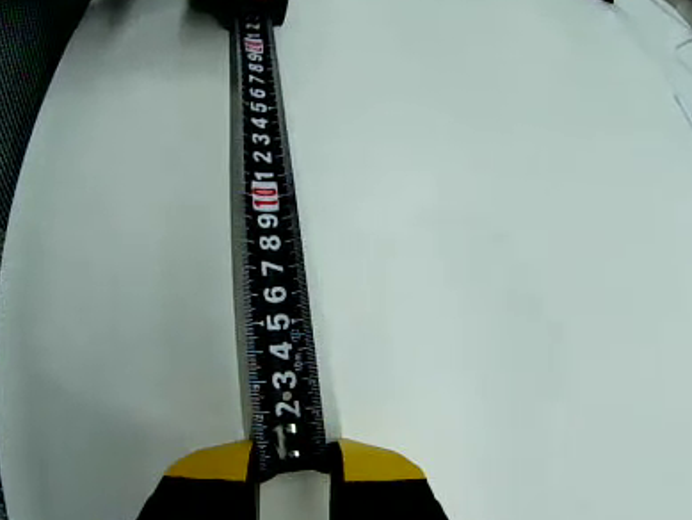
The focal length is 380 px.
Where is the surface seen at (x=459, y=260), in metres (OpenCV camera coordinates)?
(0.050, 0.001, 0.160)

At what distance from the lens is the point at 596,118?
214 millimetres

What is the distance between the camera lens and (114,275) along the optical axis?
0.135 meters

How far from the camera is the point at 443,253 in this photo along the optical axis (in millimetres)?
160

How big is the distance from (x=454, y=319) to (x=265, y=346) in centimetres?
7.9

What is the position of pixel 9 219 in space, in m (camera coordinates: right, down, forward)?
(-0.169, -0.020, 0.134)

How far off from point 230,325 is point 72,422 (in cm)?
8.1

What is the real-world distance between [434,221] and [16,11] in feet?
1.082

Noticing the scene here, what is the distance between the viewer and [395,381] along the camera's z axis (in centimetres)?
14.0

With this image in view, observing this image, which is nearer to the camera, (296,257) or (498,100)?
(296,257)

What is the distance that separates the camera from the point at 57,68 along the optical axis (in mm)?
169

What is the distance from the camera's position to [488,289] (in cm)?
15.8

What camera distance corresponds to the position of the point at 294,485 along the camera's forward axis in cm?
12.1

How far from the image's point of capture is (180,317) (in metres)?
0.135

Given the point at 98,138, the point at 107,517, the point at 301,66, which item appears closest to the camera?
the point at 107,517

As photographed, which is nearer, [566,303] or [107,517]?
[107,517]

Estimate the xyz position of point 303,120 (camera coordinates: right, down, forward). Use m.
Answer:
(-0.019, -0.067, 0.172)

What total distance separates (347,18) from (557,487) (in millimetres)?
285

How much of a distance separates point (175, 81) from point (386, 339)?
6.66 inches

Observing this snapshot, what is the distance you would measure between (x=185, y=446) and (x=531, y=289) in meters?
0.161

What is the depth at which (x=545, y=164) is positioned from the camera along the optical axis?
188 millimetres

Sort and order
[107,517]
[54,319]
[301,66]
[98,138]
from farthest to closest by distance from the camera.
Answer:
1. [301,66]
2. [98,138]
3. [54,319]
4. [107,517]

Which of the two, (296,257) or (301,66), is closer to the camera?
(296,257)
